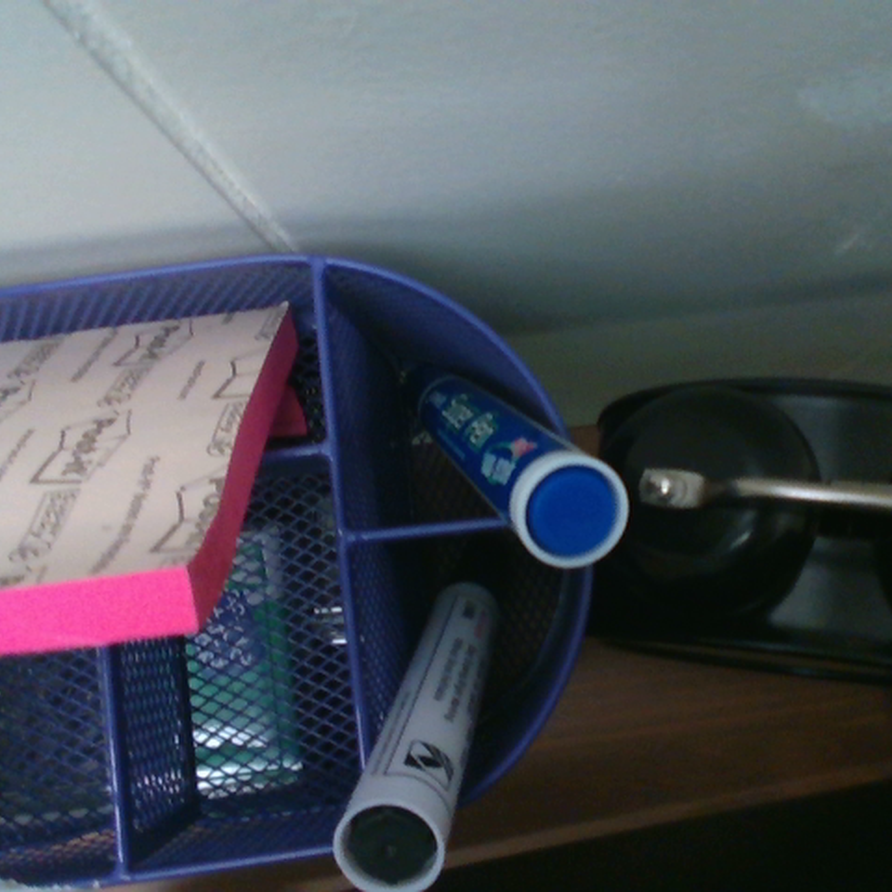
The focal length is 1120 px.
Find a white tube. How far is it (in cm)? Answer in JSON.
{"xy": [394, 827], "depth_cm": 17.3}
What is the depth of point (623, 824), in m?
0.290
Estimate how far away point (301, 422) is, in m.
0.238
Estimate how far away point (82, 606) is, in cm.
15.6
